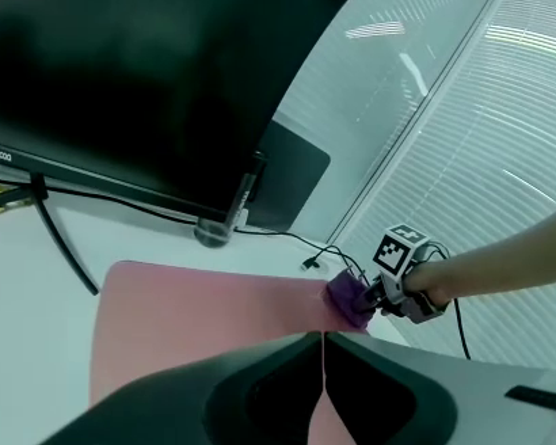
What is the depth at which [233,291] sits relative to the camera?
1.074 feet

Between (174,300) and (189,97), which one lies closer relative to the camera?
(189,97)

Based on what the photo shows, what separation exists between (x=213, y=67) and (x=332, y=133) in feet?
1.263

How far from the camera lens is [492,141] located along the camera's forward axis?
1.105ft

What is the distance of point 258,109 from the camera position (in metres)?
0.226

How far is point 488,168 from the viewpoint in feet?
1.124

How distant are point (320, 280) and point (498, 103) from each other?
711 mm

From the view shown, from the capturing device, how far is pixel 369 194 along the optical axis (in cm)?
63.2

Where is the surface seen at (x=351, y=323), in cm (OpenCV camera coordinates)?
(14.7, 21.1, 37.5)

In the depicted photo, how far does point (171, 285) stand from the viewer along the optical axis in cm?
28.0

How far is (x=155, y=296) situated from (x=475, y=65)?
100.2 cm

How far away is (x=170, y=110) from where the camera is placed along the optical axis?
199 millimetres

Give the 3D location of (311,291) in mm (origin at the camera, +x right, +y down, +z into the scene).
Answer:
(68, 147, 419)

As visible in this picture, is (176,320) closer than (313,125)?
Yes

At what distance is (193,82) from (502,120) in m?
0.697

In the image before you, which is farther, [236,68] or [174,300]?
[174,300]

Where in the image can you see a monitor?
(125, 34)

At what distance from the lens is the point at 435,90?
0.476m
